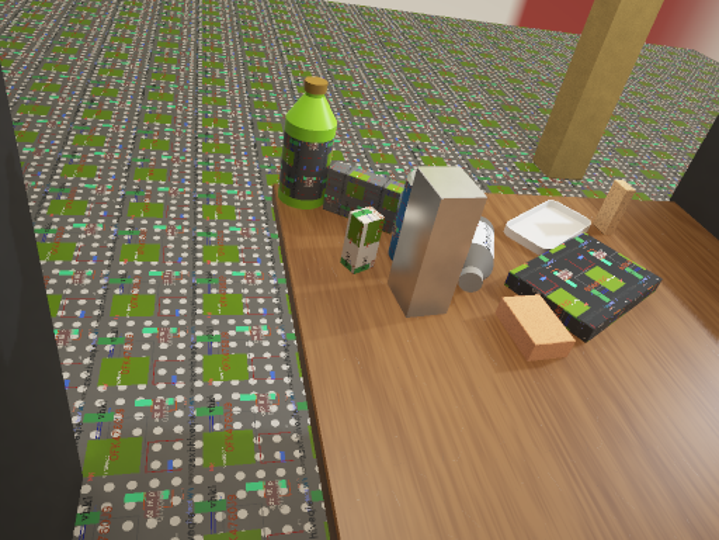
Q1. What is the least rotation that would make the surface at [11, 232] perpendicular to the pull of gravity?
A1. around 90 degrees

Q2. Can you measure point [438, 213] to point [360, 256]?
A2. around 15.2cm

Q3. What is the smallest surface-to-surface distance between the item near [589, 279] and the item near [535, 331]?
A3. around 0.9cm

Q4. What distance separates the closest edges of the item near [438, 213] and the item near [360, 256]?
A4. around 3.3cm

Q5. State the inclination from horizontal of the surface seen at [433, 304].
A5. around 90 degrees

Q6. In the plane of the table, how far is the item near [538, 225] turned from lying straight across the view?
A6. around 45 degrees

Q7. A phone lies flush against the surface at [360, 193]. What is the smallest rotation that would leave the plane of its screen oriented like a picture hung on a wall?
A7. around 0 degrees

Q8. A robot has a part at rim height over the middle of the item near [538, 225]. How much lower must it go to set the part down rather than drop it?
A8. around 1.2cm

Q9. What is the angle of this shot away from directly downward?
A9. around 53 degrees

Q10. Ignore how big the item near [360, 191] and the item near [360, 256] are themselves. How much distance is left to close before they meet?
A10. around 7.3cm

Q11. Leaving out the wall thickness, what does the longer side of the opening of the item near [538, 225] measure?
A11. around 14.7cm

